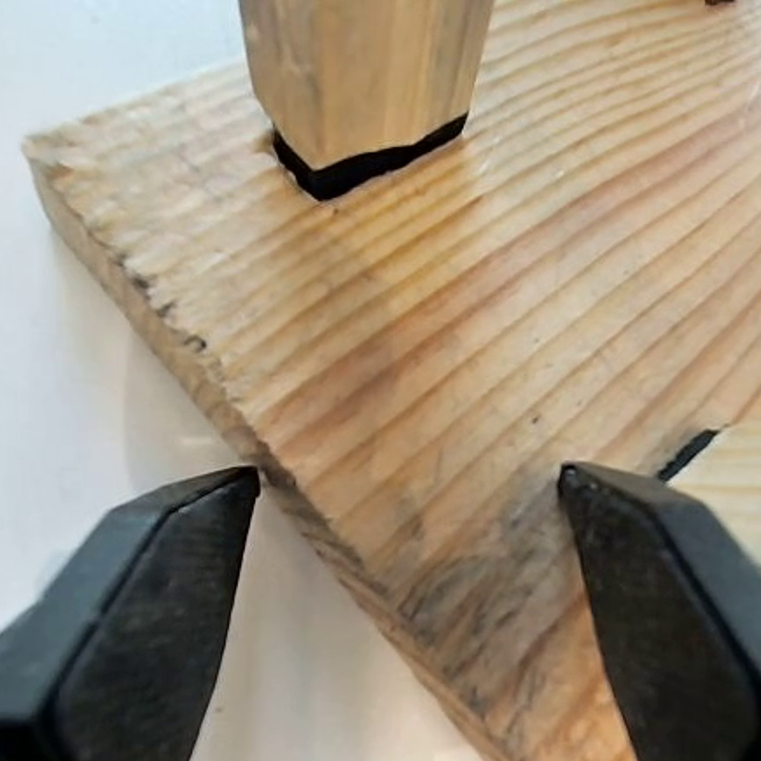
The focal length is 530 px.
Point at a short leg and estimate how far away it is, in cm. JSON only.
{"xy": [370, 67], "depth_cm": 8.7}
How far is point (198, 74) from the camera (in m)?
0.104
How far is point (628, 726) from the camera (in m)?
0.076
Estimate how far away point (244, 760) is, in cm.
9.6
